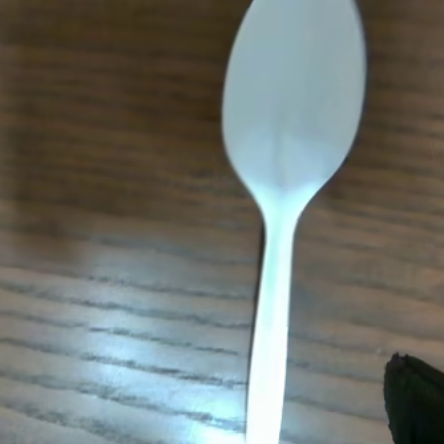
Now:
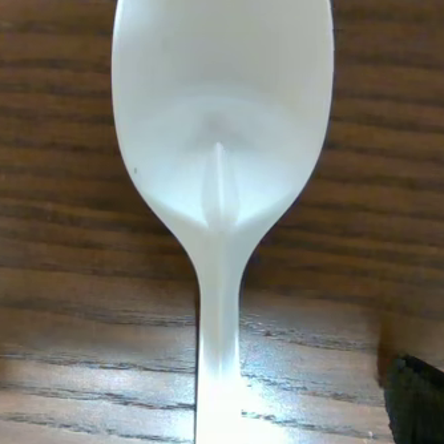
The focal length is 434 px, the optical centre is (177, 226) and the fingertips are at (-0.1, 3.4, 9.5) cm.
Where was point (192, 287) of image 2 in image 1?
[256, 236]
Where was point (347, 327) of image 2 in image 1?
[362, 269]
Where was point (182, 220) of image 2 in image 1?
[258, 184]
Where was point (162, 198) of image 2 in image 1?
[245, 163]
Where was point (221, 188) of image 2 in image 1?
[286, 162]
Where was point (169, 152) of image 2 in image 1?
[254, 132]
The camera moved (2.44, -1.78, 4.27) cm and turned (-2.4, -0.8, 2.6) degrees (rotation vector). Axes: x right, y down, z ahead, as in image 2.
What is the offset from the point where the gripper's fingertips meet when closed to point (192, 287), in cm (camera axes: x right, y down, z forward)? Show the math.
Match in image 1: (256, 236)
Lens distortion: small
Without the rotation = (256, 236) rotated by (2.4, 0.8, -2.6) degrees = (262, 214)
Disparity in y = 214 - 287 = -73 px
Pixels from centre = 214 - 226 = -12 px
Depth = (focal length * move down - pixels from centre * move ahead) / disparity = (434 * (-1.78) - (-12) * 4.27) / (-73) = (-772.52 - (-51.24)) / (-73) = -721.28 / (-73) = 9.9 cm
Right of the camera = (x - centre x) * depth / focal length = (192 - 177) * 9.9 / 434 = 0.3 cm
Down from the camera = (y - centre y) * depth / focal length = (287 - 226) * 9.9 / 434 = 1.4 cm
Offset = (right, down, depth) - fingertips = (0.3, 1.4, 9.9) - (-0.1, 3.4, 9.5) = (0.4, -2.0, 0.4) cm
If I closed now, would that point be between the fingertips? maybe
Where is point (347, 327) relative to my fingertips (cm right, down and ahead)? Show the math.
Match in image 1: (362, 269)
Lens distortion: small
Without the rotation = (362, 269) rotated by (2.4, 0.8, -2.6) degrees = (370, 242)
Disparity in y = 242 - 327 = -85 px
Pixels from centre = 242 - 226 = 16 px
Depth = (focal length * move down - pixels from centre * move ahead) / disparity = (434 * (-1.78) - 16 * 4.27) / (-85) = (-772.52 - 68.32) / (-85) = -840.84 / (-85) = 9.9 cm
Right of the camera = (x - centre x) * depth / focal length = (347 - 177) * 9.9 / 434 = 3.9 cm
Down from the camera = (y - centre y) * depth / focal length = (327 - 226) * 9.9 / 434 = 2.3 cm
Offset = (right, down, depth) - fingertips = (3.9, 2.3, 9.9) - (-0.1, 3.4, 9.5) = (4.0, -1.1, 0.4) cm
If I closed now, would that point be between the fingertips? maybe
